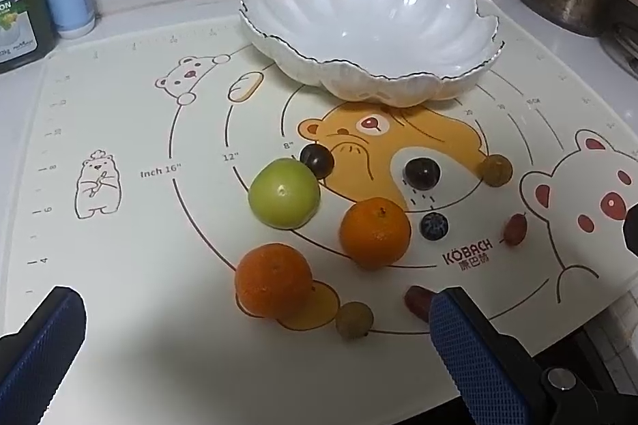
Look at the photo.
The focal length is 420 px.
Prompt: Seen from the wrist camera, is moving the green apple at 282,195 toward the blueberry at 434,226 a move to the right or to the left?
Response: right

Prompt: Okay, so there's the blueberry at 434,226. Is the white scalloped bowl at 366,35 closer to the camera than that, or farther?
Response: farther

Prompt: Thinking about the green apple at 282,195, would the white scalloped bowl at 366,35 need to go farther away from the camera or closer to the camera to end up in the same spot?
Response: closer

